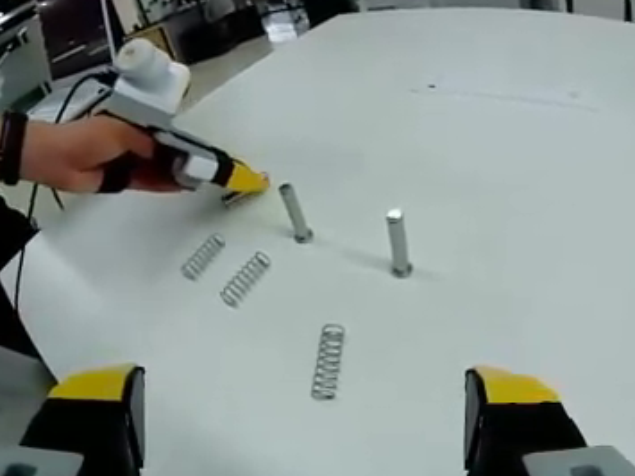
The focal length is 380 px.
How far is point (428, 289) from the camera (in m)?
0.27
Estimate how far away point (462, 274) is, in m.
0.27
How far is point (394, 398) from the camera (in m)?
0.21
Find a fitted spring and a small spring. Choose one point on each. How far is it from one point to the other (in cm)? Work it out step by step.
Fitted spring: pixel (249, 274), depth ≈ 33.0 cm
Small spring: pixel (194, 269), depth ≈ 35.6 cm
Gap across the image ≈ 5.8 cm
Depth gap = 35.6 − 33.0 = 2.6 cm
Total distance = √(gap across the image² + depth gap²) = √(5.8² + 2.6²) = 6.4 cm
